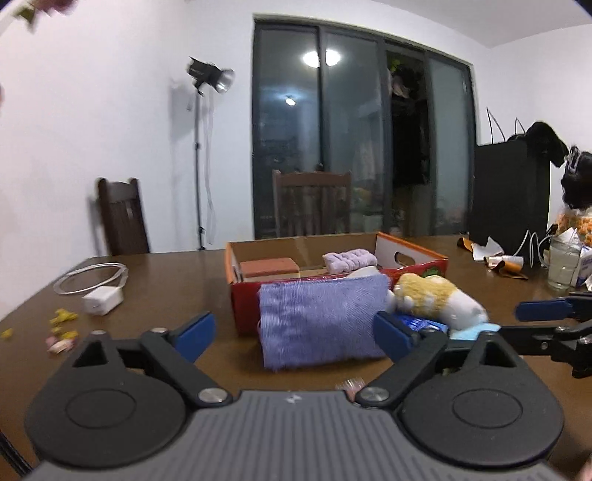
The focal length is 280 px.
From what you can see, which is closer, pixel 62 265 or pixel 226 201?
pixel 62 265

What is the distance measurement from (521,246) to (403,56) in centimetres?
248.7

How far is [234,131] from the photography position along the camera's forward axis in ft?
6.066

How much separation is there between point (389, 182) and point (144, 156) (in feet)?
6.295

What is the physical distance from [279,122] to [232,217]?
0.838 m

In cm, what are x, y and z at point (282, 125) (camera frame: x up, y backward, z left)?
(97.3, -204.3, 9.3)

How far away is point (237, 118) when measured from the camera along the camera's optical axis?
1.833 m

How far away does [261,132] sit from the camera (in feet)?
6.624

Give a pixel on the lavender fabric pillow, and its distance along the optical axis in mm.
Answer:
[320,320], 262 mm

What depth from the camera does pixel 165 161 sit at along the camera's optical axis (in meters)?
1.648

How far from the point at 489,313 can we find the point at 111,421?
0.456m

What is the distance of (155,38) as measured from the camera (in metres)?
1.071

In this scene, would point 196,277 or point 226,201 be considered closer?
point 196,277

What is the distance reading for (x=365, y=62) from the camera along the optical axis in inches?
78.81

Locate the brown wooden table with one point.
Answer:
[174, 266]

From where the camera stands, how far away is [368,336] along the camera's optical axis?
0.264m

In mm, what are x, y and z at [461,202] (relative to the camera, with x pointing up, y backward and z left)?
(474, -2484, -1738)

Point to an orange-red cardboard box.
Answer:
(407, 255)

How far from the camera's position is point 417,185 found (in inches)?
99.38

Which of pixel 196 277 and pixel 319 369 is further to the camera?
pixel 196 277
